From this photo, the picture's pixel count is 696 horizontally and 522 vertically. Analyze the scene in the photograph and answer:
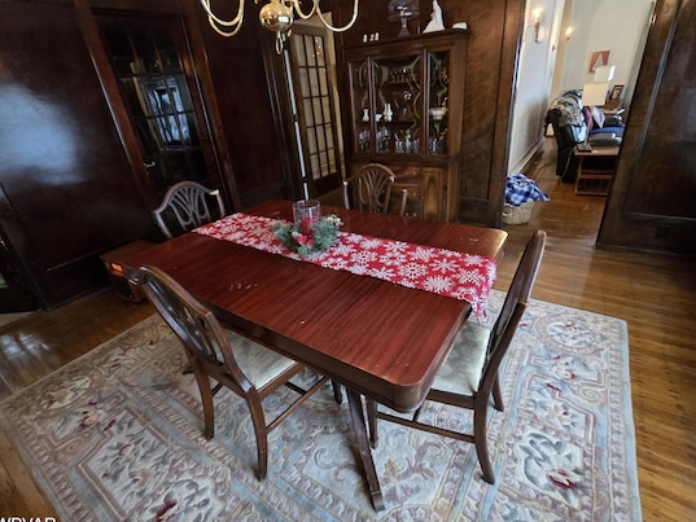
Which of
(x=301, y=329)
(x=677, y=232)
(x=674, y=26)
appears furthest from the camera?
(x=677, y=232)

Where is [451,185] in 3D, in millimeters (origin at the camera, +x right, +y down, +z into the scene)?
(908, -667, 2876)

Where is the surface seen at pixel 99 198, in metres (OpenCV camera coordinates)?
(-1.97, -0.50, 2.65)

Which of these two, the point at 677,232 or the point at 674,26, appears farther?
the point at 677,232

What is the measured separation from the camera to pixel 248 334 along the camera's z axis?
1186mm

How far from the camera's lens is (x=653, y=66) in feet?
6.92

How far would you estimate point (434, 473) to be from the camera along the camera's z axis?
1.35 meters

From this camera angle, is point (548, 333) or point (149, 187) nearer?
point (548, 333)

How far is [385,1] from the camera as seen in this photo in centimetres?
273

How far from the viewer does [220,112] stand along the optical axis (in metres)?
3.27

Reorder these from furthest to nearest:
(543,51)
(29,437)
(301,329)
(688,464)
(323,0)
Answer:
(543,51)
(323,0)
(29,437)
(688,464)
(301,329)

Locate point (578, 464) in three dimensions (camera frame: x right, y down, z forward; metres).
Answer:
(0.89, 0.78, 1.33)

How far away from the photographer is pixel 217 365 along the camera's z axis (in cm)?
127

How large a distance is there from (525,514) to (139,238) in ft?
10.5

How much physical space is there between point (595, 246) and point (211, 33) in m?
3.93

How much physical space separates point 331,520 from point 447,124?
8.78 feet

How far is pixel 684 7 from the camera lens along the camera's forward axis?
1935mm

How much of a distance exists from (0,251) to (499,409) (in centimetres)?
334

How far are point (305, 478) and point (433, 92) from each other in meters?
2.86

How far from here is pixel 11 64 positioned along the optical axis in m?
2.08

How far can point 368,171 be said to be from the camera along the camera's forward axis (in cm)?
202

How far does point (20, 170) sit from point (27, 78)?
606mm

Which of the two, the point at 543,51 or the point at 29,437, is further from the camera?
the point at 543,51
